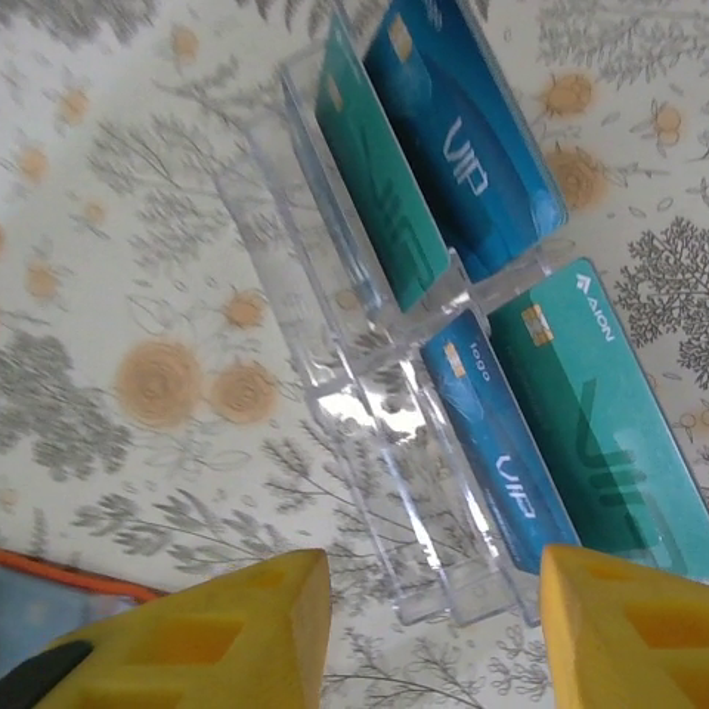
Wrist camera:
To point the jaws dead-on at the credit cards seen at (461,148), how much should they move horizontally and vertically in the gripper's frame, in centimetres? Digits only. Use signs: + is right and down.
[0.9, -5.5]
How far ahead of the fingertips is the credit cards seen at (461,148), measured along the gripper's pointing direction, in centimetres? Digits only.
10.3
